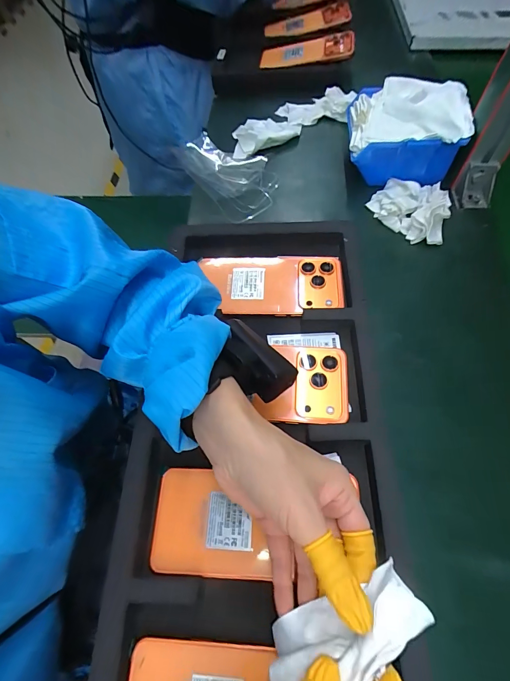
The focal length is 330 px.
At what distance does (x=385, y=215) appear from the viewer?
411mm

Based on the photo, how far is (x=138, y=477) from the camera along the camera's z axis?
27.9cm

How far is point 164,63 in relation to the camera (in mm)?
666

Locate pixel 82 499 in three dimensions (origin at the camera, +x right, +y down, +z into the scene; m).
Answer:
(-0.136, 0.126, 0.260)

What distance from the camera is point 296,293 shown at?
34.7 cm

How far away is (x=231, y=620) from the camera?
239 millimetres

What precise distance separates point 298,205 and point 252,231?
0.098 meters

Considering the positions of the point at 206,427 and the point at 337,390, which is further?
the point at 337,390

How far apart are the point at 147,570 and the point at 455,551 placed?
0.241 meters

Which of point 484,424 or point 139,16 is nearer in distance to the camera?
point 484,424

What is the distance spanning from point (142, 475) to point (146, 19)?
2.623 ft

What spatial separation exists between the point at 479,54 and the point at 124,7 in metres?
0.614

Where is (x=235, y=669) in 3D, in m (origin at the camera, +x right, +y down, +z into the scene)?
(-0.013, 0.222, 0.223)

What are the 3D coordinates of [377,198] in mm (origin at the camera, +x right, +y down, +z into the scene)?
(156, -181, 422)

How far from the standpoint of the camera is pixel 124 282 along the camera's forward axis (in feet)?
0.838

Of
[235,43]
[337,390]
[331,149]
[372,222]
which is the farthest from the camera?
[235,43]

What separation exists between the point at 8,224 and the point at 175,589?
289mm

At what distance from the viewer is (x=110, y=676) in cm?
21.9

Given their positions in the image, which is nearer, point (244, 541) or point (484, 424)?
point (244, 541)

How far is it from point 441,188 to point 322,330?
24.9 cm

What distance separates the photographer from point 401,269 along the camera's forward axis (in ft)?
1.233

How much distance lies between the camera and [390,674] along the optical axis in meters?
0.164

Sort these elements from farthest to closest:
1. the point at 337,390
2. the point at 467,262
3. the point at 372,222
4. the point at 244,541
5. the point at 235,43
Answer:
the point at 235,43
the point at 372,222
the point at 467,262
the point at 337,390
the point at 244,541
